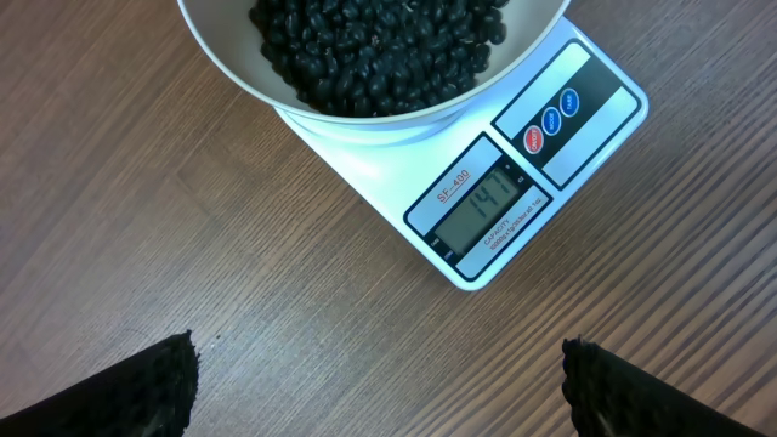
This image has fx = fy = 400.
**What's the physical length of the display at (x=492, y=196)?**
51mm

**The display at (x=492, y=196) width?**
22mm

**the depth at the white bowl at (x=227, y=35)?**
178mm

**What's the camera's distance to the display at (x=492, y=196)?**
223mm

